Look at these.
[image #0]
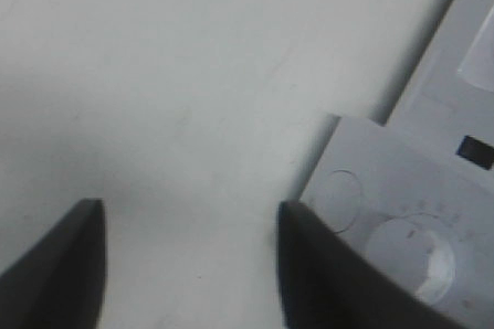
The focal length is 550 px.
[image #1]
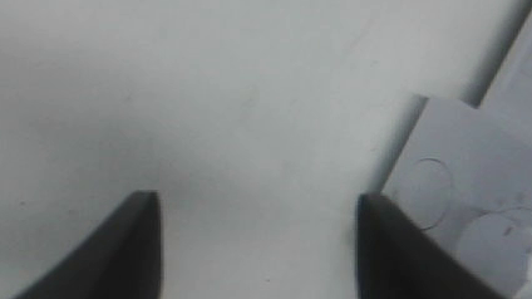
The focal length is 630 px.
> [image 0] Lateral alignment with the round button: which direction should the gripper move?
right
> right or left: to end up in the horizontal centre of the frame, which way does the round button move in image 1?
left
